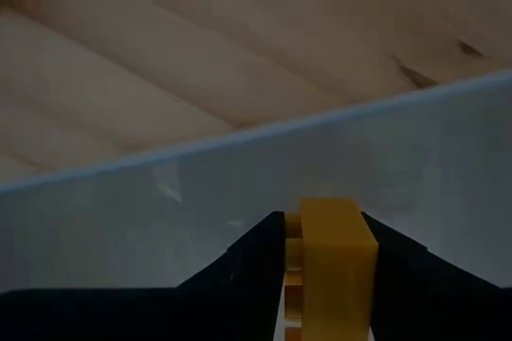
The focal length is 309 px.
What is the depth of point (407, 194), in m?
0.127
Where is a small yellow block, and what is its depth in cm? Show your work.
Pixel: (335, 240)
Edges: (285, 269), (375, 269)
Size in the image = 375 − 285 = 90 px
True size ≈ 2.3 cm
Depth = focal length × true size / size in the image = 309 × 2.3 / 90 = 7.9 cm
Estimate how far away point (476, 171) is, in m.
0.124
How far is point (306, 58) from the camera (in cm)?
11.7
